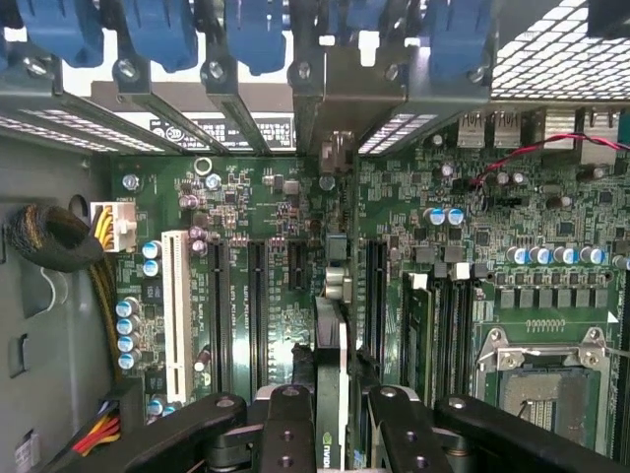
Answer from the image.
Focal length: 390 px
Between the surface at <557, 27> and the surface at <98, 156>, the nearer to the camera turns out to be the surface at <557, 27>.
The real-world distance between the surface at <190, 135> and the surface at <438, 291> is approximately 5.7 inches.
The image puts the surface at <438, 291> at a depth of 8.1 inches.
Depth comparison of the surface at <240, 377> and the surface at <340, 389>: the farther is the surface at <240, 377>.
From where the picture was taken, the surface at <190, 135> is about 6.0 inches away.
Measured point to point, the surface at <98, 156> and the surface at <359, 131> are 5.2 inches apart.
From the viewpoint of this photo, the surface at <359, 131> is 5.3 inches away.
